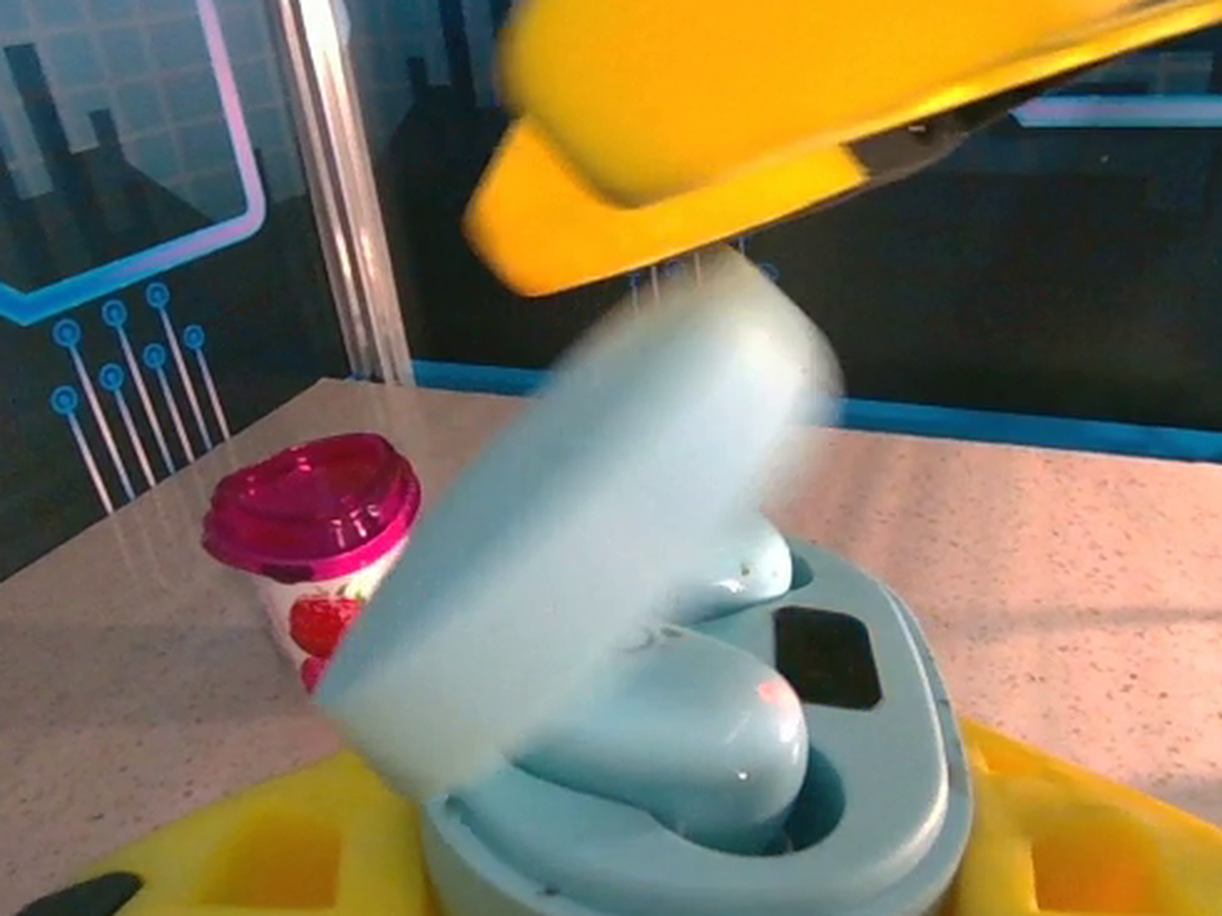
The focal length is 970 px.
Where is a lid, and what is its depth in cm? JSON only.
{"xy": [317, 511], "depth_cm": 41.9}
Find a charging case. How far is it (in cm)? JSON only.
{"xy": [588, 912], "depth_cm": 5.5}
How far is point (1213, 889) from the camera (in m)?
0.061
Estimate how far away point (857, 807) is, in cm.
6.2
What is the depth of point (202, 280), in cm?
71.8
